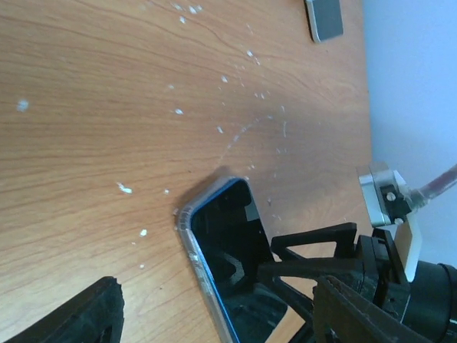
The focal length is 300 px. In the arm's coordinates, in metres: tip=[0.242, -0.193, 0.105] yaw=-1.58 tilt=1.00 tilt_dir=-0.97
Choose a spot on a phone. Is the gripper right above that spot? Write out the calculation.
Phone: pixel (224, 238)
Spot straight below the gripper: (70, 260)
Error right in the image ≈ 0.114 m
Error up in the image ≈ 0.003 m
Image right, in the arm's axes = (cos(yaw), sin(yaw)) = (cos(-1.58), sin(-1.58)) = (-0.009, -1.000)
Image up, in the arm's axes = (-sin(yaw), cos(yaw)) = (1.000, -0.009)
Move = error right × image right + error up × image up = 0.114 × (-0.009, -1.000) + 0.003 × (1.000, -0.009) = (0.002, -0.114) m
Target = tip + move = (0.242, -0.193) + (0.002, -0.114) = (0.244, -0.307) m
Distance to move = √(0.002² + (-0.114)²) = 0.114 m
Lined up (within 0.02 m)? 0.114 ≥ 0.02, so no
